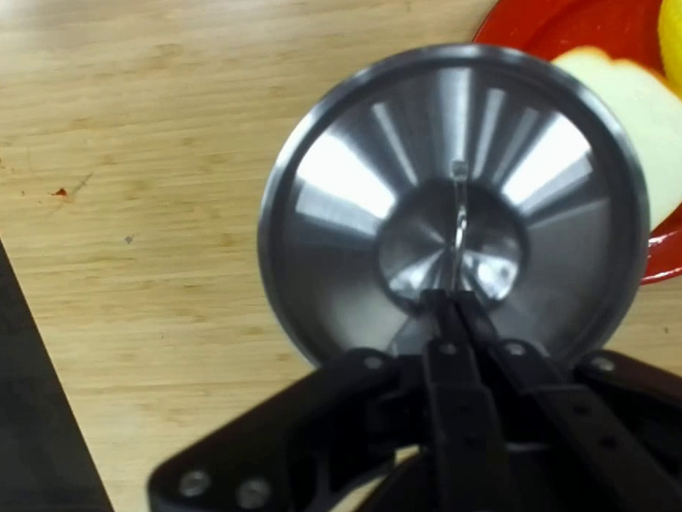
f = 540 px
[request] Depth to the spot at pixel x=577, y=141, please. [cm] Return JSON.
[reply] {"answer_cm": 17.3}
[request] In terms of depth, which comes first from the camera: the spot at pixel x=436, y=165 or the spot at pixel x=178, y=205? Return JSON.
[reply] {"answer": "spot at pixel x=436, y=165"}
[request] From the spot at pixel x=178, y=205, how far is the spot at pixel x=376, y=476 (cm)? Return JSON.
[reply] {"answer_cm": 38.5}
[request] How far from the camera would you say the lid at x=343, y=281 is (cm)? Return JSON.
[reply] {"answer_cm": 18.9}
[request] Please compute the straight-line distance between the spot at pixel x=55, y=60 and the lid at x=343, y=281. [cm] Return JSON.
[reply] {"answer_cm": 35.6}
